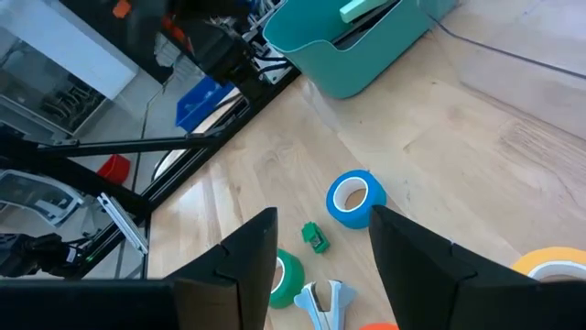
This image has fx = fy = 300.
1. Using only one horizontal arrow key, which one, right or left, walks a crosshair from the green tape roll located at column 287, row 289 onto the yellow tape?
right
2. Moving a pointer leftward across the image, is the blue tape roll located at column 357, row 180 reached after the yellow tape?
yes
3. If the gripper traveled in a straight line from the camera to each object, which trip would be shorter, the green tape roll located at column 287, row 289 or the yellow tape?
the yellow tape
